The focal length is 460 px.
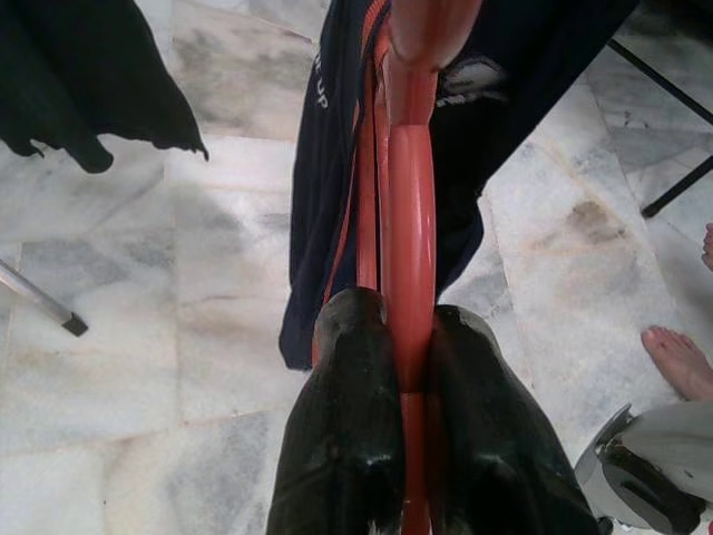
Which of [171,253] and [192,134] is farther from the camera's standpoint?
[171,253]

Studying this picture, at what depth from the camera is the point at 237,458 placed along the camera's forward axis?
692 mm

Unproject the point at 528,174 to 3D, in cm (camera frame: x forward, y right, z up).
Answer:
(93.1, 35.0, 19.0)

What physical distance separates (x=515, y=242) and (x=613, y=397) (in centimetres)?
31.7

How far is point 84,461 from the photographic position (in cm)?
65.2

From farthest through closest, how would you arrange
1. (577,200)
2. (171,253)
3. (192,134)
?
(577,200)
(171,253)
(192,134)

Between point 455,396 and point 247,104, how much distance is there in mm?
945

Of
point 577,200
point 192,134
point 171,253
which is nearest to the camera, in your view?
point 192,134

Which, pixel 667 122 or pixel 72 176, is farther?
pixel 667 122

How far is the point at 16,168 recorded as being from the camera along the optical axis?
82.3cm

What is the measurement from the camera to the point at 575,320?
0.81m

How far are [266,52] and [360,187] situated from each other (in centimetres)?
94.7

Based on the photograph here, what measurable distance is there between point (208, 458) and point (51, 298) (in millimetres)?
340

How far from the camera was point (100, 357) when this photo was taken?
2.308 feet

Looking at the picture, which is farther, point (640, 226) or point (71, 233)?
point (640, 226)

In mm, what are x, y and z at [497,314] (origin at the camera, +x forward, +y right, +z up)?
(800, 245, -87)

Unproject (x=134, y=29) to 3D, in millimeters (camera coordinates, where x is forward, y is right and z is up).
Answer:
(489, -246, 258)

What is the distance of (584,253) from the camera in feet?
2.85

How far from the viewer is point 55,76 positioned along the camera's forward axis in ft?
1.73

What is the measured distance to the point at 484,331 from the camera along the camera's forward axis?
3.17 inches

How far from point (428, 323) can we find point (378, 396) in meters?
0.02

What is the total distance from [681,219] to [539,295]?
0.38 meters

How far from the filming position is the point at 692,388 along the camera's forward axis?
745mm
